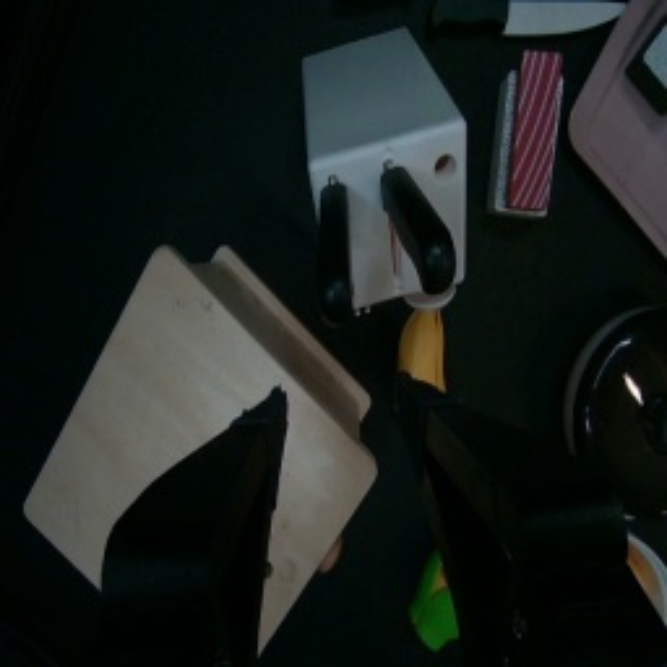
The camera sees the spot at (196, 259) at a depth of 32.9 centimetres.
